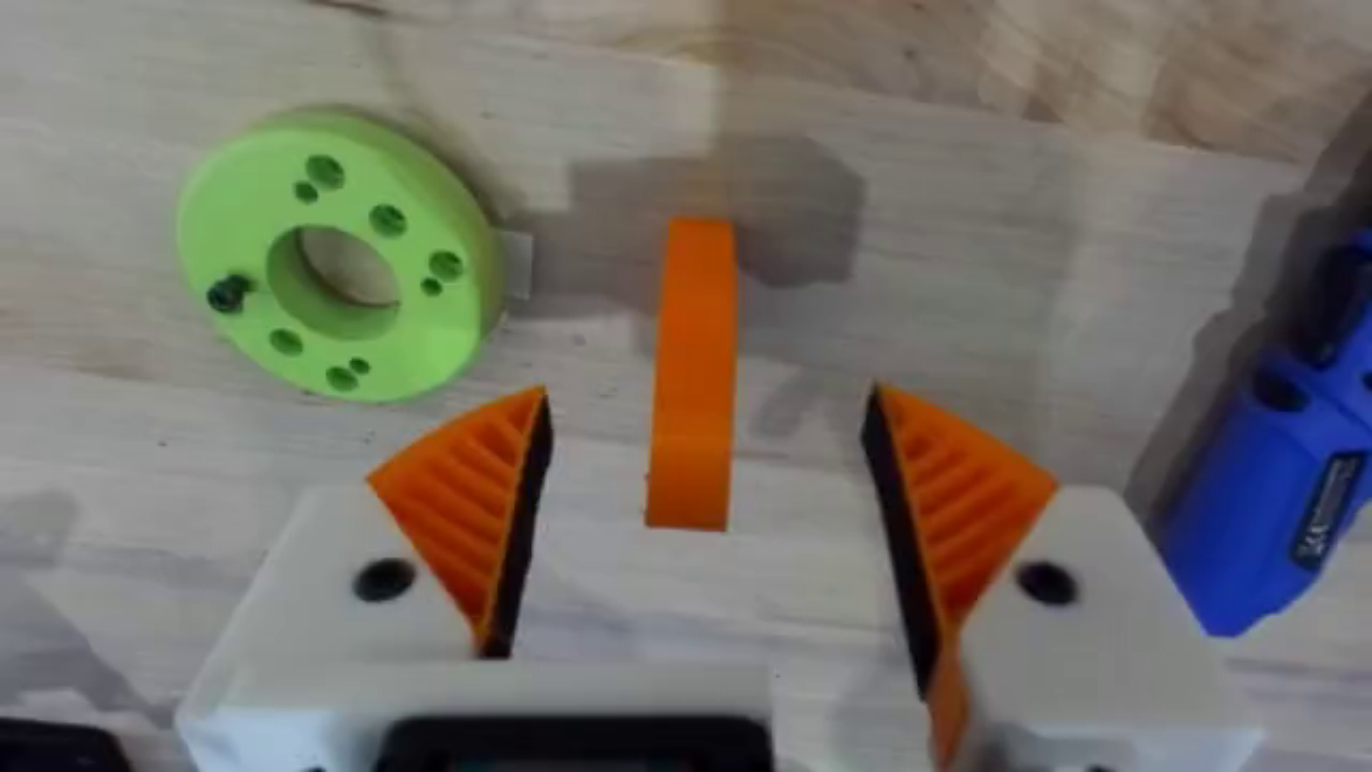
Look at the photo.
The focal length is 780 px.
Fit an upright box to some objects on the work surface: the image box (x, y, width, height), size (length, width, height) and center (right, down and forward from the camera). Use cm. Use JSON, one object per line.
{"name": "orange rectangular block", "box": [645, 219, 92, 313], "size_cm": [4.0, 2.0, 8.7], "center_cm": [0.3, -1.0, 20.8]}
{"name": "green round disc", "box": [178, 112, 326, 289], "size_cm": [8.6, 8.3, 2.5], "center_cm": [-9.8, -3.7, 23.1]}
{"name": "black plastic part", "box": [1252, 369, 58, 45], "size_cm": [0.9, 0.7, 3.3], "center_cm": [17.7, -0.4, 24.0]}

